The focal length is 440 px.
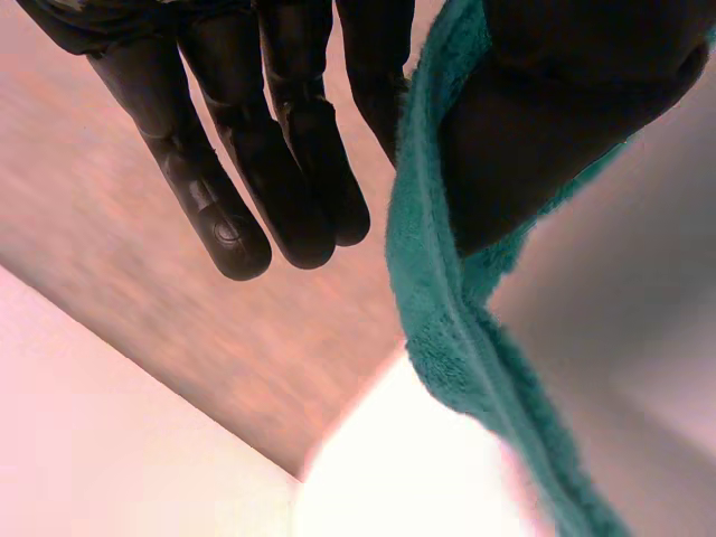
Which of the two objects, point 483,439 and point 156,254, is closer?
point 483,439

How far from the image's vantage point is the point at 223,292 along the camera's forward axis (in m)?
0.620

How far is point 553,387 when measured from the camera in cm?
31.8

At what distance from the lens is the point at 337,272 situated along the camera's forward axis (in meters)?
0.630

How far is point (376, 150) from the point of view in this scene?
611 millimetres

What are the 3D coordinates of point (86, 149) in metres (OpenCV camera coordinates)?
(-0.361, -0.163, 0.577)

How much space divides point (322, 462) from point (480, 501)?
354 mm

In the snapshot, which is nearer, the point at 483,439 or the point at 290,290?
the point at 483,439

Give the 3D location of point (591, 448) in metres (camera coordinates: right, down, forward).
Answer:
(0.139, 0.106, 0.261)

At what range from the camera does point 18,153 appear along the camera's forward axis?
1.871 ft

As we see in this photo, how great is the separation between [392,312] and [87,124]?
48.3 centimetres

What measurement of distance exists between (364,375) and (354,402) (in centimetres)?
4.4

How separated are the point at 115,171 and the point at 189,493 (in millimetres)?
417

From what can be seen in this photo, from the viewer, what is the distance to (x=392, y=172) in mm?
617

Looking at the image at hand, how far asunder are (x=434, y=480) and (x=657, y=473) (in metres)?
0.183

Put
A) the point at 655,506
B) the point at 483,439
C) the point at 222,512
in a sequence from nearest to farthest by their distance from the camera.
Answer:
the point at 655,506, the point at 483,439, the point at 222,512

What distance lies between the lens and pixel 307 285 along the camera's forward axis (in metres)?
0.629

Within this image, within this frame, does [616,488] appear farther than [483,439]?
No

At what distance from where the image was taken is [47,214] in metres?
0.585

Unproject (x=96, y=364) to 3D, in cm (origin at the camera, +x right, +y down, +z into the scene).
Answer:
(-34.2, 12.0, 56.8)

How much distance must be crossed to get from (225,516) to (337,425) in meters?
0.213

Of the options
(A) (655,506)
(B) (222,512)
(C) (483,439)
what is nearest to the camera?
(A) (655,506)

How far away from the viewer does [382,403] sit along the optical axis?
0.574 metres
